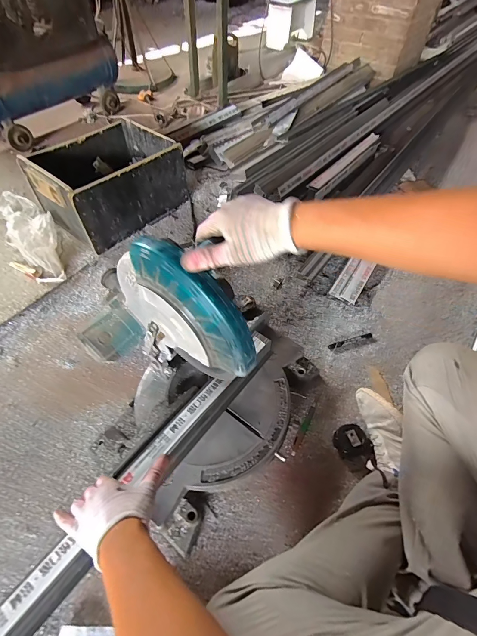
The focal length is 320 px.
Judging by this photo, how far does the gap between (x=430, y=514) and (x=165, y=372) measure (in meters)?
0.52

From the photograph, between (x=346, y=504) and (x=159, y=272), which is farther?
(x=346, y=504)

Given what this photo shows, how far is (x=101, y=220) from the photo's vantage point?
1.02m

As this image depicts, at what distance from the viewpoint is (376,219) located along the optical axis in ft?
1.07

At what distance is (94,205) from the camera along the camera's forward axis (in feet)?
3.20

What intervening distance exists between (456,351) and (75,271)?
3.428 feet

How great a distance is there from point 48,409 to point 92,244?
0.55 m

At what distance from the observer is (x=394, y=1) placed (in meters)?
1.69

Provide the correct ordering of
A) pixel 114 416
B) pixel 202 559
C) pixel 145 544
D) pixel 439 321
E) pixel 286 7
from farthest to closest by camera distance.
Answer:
pixel 286 7, pixel 439 321, pixel 114 416, pixel 202 559, pixel 145 544

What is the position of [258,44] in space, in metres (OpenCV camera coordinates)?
(0.140, -1.906, 2.210)

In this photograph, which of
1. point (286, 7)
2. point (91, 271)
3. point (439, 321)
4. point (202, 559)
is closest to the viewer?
point (202, 559)

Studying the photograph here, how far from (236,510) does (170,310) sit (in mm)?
448

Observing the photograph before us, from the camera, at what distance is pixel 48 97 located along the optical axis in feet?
5.19

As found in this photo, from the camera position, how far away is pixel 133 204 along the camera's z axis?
3.569ft

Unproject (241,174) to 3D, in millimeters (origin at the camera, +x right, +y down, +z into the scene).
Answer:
(11, -543, 1193)

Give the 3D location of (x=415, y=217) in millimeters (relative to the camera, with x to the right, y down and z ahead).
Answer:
(173, -99, 311)

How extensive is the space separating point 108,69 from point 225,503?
6.800 ft

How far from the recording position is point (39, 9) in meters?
1.40

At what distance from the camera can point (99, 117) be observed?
5.704 ft

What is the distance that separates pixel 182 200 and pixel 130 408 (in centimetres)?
83.4

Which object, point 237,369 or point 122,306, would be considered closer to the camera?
point 237,369

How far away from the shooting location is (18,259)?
42.10 inches
